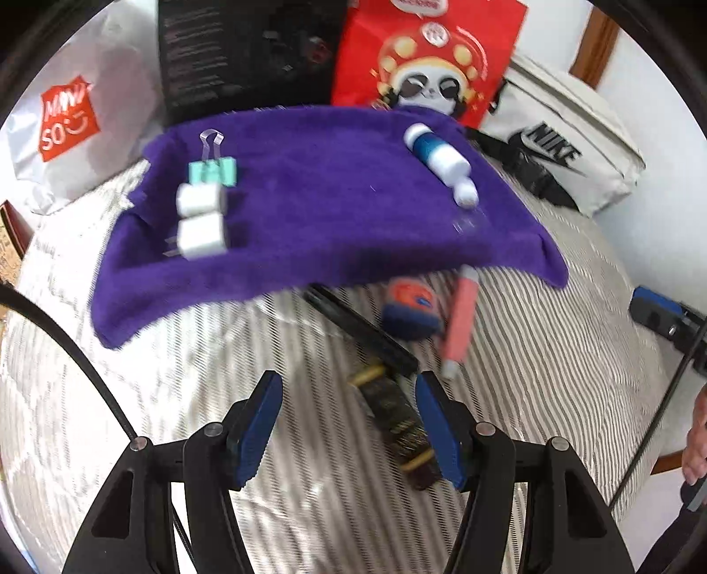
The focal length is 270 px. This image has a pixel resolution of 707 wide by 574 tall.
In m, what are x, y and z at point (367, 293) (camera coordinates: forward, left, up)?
(0.177, -0.012, 0.009)

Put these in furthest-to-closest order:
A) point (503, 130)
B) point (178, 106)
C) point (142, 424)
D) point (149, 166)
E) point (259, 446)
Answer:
point (503, 130)
point (178, 106)
point (149, 166)
point (142, 424)
point (259, 446)

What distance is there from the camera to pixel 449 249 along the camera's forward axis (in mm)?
170

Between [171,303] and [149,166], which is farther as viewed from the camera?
[149,166]

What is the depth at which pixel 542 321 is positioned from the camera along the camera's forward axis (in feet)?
0.628

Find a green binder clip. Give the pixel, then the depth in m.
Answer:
(212, 171), 0.190 m

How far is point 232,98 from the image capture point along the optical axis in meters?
0.225

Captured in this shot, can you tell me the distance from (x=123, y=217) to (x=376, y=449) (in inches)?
8.68

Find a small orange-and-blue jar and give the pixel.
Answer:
[412,310]

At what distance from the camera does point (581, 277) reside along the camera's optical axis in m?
0.233

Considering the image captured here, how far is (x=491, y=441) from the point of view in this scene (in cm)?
6.4

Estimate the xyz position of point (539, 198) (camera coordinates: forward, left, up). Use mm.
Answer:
(296, -273, 156)

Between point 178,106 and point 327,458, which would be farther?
point 178,106

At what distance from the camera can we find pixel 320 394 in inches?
5.65

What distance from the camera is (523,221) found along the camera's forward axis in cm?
20.0

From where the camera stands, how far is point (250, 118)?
0.221 metres

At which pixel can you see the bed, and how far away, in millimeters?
(552, 352), 179 millimeters

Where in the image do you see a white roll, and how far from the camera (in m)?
(199,198), 0.161 m

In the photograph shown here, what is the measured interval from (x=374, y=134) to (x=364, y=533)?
1.170 ft

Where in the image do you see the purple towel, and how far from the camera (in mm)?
[331, 211], 202 mm

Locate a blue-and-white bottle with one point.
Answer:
(436, 154)

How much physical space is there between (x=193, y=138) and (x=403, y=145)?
0.764ft

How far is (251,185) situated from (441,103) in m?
0.277
